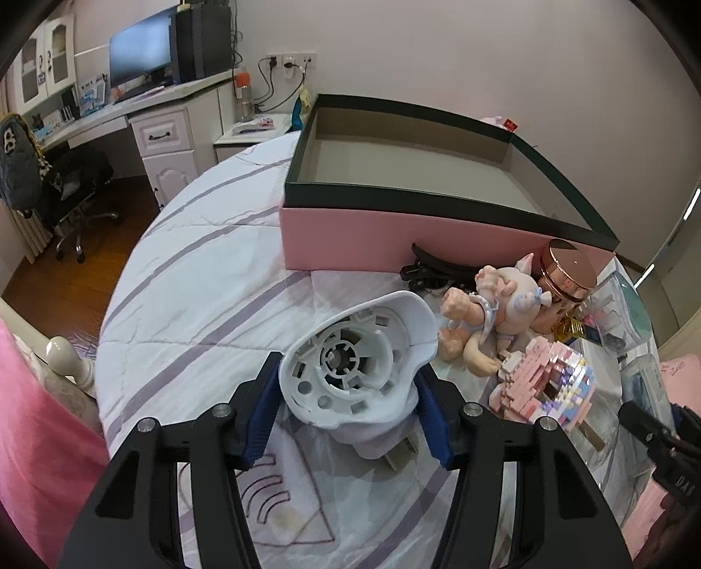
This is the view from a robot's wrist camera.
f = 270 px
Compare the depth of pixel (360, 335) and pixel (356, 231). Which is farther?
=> pixel (356, 231)
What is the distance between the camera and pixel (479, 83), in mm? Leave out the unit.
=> 915
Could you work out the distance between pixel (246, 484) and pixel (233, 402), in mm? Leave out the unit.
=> 44
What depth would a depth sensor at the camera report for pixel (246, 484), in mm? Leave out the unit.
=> 84
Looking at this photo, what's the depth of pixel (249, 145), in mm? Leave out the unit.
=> 949
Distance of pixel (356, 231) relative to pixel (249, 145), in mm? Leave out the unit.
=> 1059
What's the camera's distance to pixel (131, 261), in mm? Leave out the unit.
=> 155
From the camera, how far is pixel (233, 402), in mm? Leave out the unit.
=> 79
